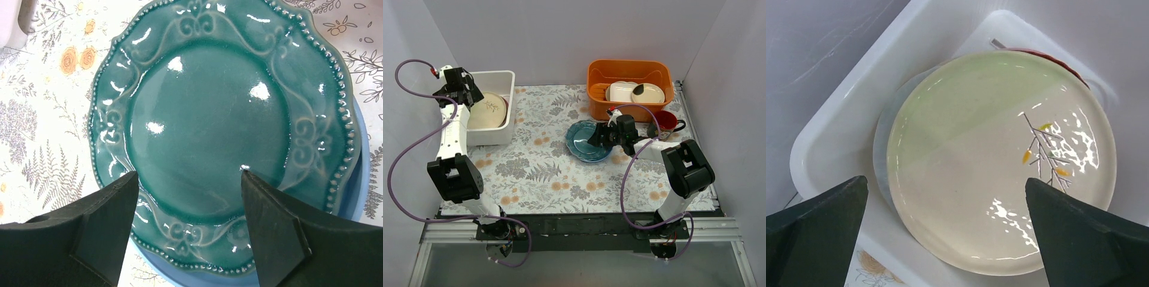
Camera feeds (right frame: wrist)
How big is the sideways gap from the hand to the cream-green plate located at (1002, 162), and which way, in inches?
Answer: 2.0 in to the right
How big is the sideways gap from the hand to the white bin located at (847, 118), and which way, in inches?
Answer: 3.4 in to the left
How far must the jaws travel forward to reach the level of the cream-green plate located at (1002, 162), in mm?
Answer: Approximately 72 mm
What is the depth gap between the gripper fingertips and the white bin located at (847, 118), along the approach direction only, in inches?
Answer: Approximately 3.5 in
